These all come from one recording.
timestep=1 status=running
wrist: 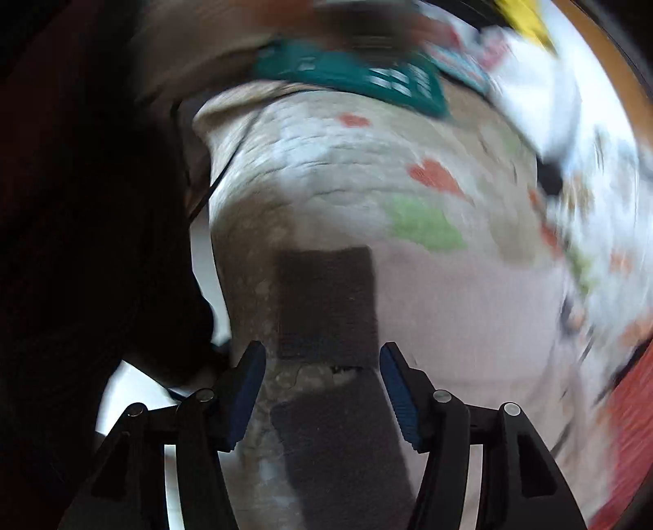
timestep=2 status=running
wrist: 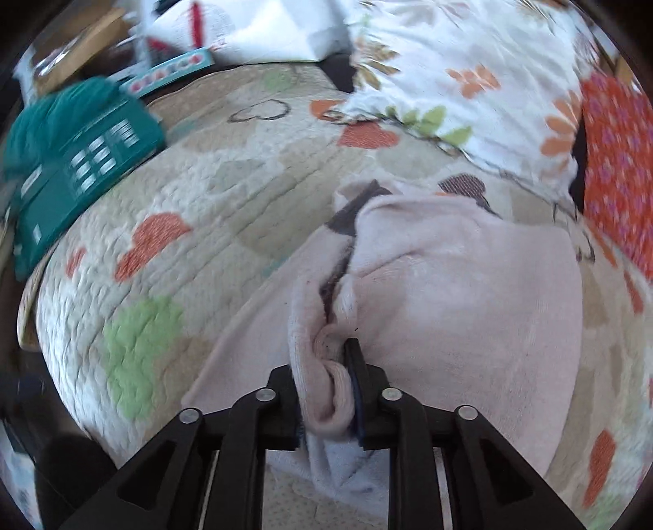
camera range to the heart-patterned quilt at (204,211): 23 cm.
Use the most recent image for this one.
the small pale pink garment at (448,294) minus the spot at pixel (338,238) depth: -4 cm.
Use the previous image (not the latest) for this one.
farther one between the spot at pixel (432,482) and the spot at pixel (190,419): The spot at pixel (190,419).
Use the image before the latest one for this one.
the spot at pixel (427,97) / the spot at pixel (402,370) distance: 57 cm.
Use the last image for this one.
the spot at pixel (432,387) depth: 11 cm.
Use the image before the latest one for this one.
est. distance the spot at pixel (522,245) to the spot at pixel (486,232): 12 cm.
